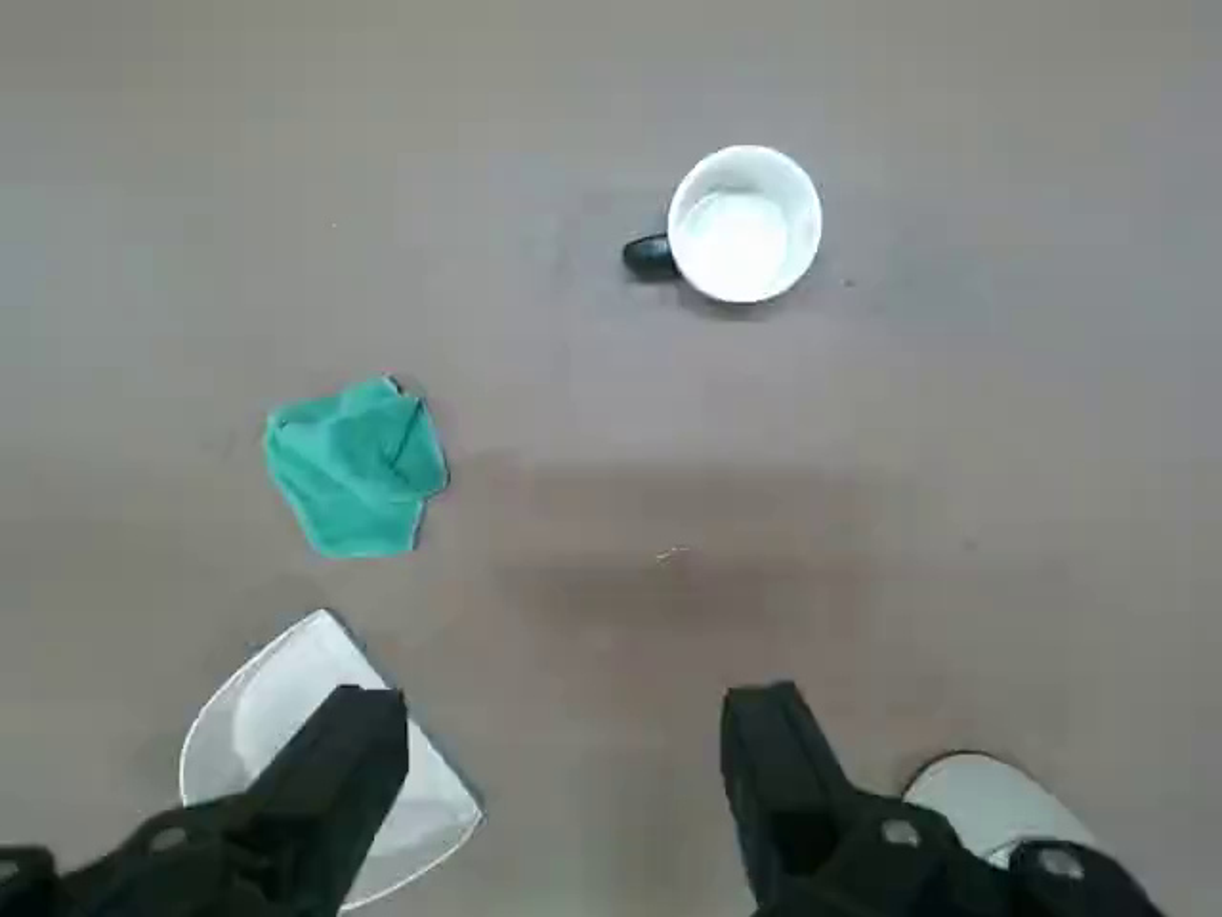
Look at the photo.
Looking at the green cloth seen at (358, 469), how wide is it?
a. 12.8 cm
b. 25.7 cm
a
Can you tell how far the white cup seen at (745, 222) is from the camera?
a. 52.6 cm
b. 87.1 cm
a
